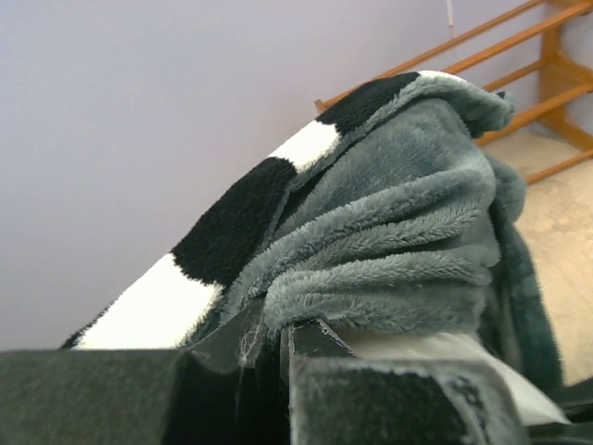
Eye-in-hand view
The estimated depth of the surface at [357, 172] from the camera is 12.8 cm.
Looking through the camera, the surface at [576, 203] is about 70.0 cm away.
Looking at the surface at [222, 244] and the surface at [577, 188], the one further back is the surface at [577, 188].
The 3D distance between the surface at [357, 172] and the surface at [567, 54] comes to 85.6 cm.
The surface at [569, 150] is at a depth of 78.1 cm.
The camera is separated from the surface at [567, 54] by 72.3 cm.
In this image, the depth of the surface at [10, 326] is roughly 59.7 cm.
